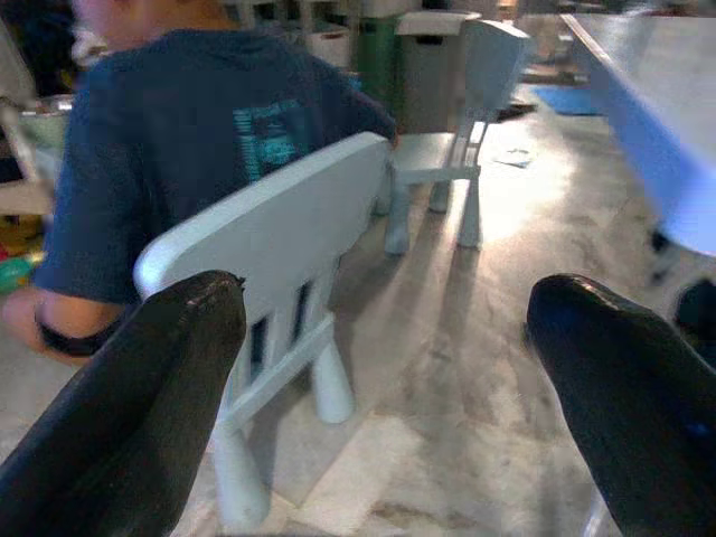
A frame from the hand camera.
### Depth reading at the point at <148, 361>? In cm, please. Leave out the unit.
6.3

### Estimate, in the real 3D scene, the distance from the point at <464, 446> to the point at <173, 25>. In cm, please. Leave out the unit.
86.3

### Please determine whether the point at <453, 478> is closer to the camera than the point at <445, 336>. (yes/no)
Yes

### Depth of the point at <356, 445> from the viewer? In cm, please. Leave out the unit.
91.3

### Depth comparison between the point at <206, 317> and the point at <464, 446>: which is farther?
point at <464, 446>

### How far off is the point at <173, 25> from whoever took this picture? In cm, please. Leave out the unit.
48.7

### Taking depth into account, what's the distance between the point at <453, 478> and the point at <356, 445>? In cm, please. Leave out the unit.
19.9

